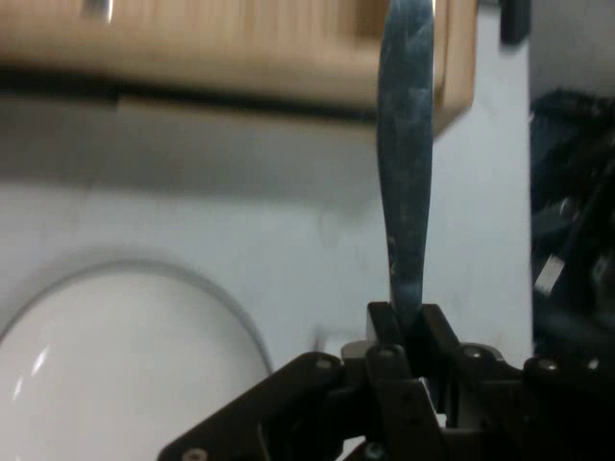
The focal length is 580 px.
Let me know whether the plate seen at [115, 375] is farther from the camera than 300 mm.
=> Yes
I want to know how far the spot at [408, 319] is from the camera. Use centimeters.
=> 17.2 cm
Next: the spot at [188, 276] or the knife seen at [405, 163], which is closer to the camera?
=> The knife seen at [405, 163]
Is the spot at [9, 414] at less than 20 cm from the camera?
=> No
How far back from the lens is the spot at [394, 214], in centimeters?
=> 17.0 cm
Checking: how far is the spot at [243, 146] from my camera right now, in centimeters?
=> 41.5 cm
